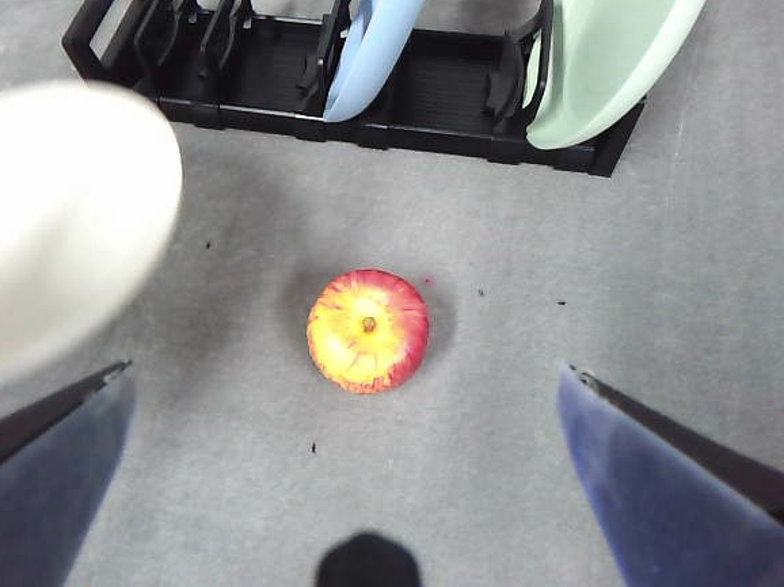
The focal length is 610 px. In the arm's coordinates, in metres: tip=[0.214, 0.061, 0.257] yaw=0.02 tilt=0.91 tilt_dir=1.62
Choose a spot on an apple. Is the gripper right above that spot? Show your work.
Apple: pixel (369, 330)
Where the gripper would land: (375, 533)
Gap right in the image: about -0.002 m
Gap up in the image: about 0.095 m
Image right, in the arm's axes = (cos(yaw), sin(yaw)) = (cos(0.02), sin(0.02)) = (1.000, 0.020)
Image up, in the arm's axes = (-sin(yaw), cos(yaw)) = (-0.020, 1.000)
Move = gap right * image right + gap up * image up = -0.002 * (1.000, 0.020) + 0.095 * (-0.020, 1.000) = (-0.004, 0.095) m
Target = tip + move = (0.214, 0.061) + (-0.004, 0.095) = (0.210, 0.156) m
Distance to move = sqrt((-0.004)^2 + 0.095^2) = 0.095 m
Lined up (within 0.02 m)? 0.095 >= 0.02, so no
